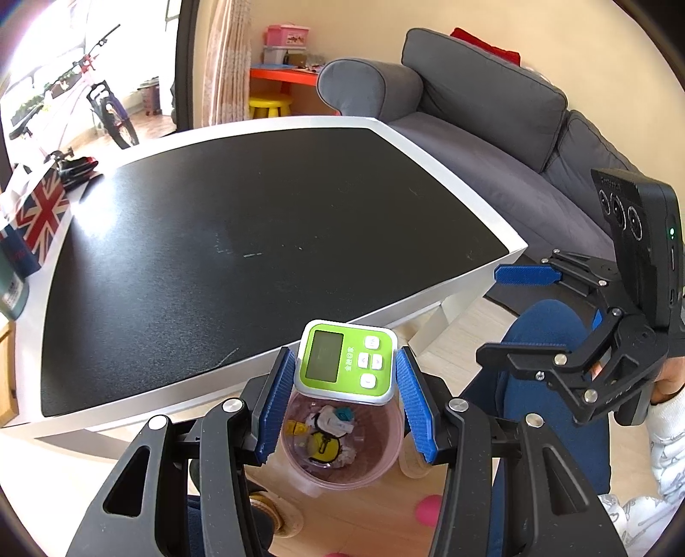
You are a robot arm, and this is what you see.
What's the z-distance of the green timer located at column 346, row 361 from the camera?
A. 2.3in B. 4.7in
B.

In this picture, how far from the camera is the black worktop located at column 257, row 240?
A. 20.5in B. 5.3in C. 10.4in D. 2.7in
C.

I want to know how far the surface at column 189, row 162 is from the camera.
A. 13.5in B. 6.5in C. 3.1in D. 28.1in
A.

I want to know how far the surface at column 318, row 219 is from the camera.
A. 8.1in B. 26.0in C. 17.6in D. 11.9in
D.

